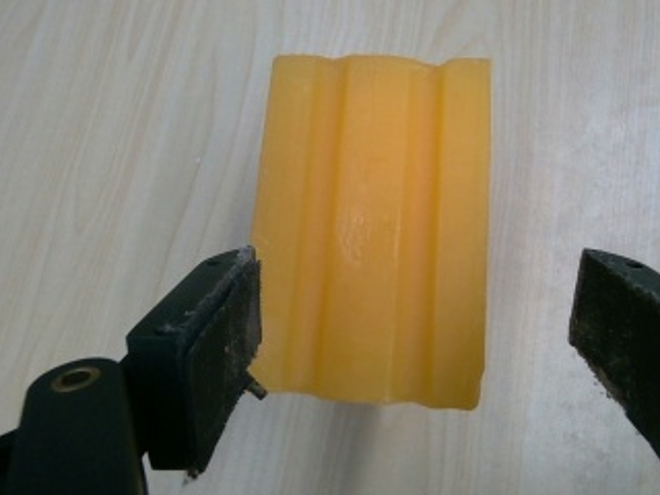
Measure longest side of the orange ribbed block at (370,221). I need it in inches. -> 4 in.
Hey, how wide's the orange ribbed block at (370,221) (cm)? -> 7 cm.
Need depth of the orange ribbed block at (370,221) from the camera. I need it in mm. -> 131 mm.
